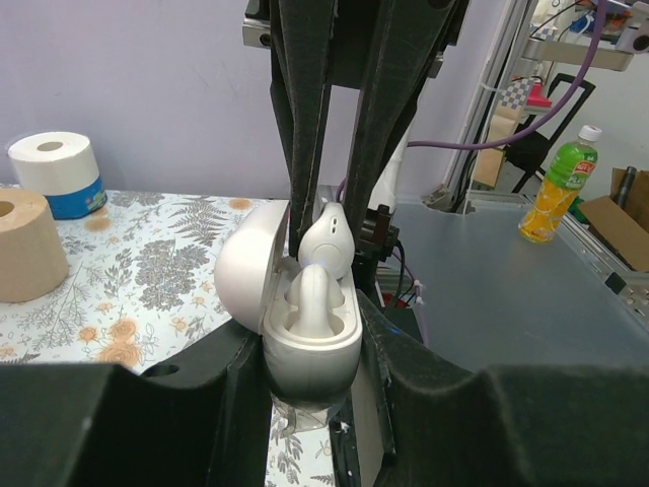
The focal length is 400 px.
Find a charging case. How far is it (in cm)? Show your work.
Position in the image: (298, 293)
Edge pixels: (247, 217), (346, 390)
Size in pixels = sqrt((346 - 247)^2 + (390 - 217)^2) = 199 px
Real size ≈ 5.1 cm
Depth = focal length * real size / size in pixels = 400 * 5.1 / 199 = 10.3 cm
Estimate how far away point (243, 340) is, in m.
0.092
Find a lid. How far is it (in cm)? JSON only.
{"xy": [248, 259], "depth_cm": 9.2}
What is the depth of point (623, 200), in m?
1.988
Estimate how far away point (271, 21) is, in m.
0.145
